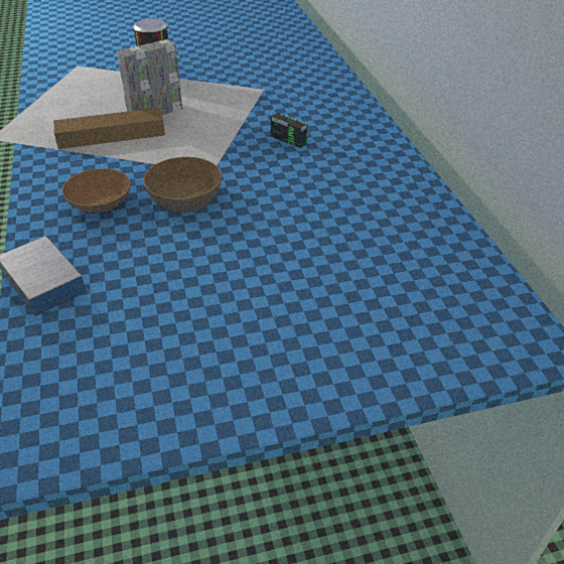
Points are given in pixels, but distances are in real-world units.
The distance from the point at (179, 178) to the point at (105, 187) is 122 millimetres.
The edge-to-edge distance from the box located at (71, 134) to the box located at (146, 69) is 12 millimetres.
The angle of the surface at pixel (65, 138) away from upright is 0°.
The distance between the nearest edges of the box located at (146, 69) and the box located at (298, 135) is 203 millimetres.
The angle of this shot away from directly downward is 48°.
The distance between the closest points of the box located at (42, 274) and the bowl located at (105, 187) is 80 millimetres.
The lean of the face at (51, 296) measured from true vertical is 0°.
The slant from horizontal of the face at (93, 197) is 0°.
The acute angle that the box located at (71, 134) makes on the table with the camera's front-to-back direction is 73°.
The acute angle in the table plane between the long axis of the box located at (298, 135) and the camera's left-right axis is 37°.
